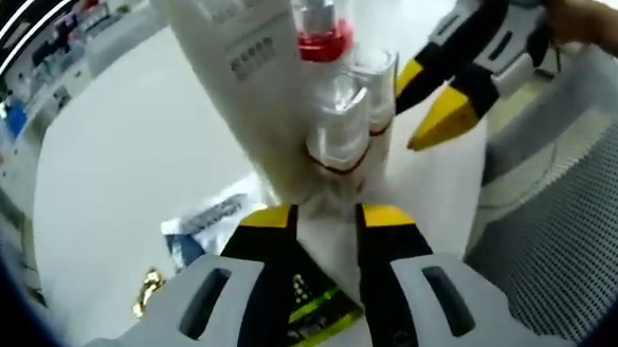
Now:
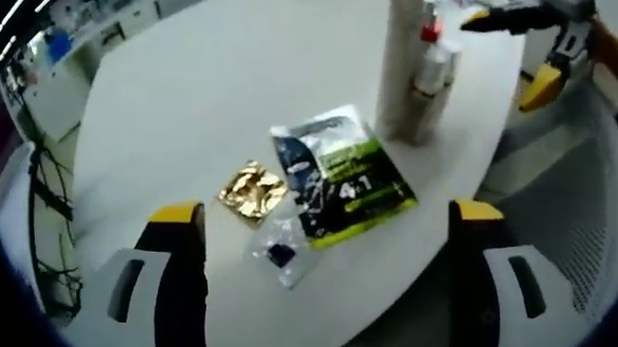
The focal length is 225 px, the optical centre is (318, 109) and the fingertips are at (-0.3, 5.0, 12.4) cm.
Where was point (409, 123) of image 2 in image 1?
[327, 200]
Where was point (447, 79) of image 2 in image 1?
[373, 126]
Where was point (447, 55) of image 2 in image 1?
[359, 90]
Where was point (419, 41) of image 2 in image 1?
[301, 68]
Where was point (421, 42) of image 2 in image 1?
[305, 68]
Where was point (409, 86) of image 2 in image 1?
[300, 154]
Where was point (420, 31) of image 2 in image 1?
[298, 47]
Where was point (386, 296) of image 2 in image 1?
out of view
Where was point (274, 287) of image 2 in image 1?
out of view
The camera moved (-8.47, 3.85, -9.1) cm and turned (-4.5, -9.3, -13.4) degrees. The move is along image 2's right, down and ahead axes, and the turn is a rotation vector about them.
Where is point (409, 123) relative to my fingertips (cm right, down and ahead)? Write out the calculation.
In image 1: (327, 200)
Lens distortion: too large to triangulate
Estimated depth ≈ 23.6 cm
Right of the camera ≈ 10.0 cm
Down from the camera ≈ 1.6 cm
From the fingertips = (right, down, depth) − fingertips = (10.0, 1.6, 23.6) − (-0.3, 5.0, 12.4) = (10.3, -3.4, 11.2) cm
Would closing now pinch that exact spot? no
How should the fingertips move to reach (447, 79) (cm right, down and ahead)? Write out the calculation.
In image 1: (373, 126)
Lens distortion: too large to triangulate
Estimated depth ≈ 20.3 cm
Right of the camera ≈ 13.2 cm
Down from the camera ≈ -3.0 cm
From the fingertips = (right, down, depth) − fingertips = (13.2, -3.0, 20.3) − (-0.3, 5.0, 12.4) = (13.5, -8.0, 7.9) cm
Would closing now pinch that exact spot? no
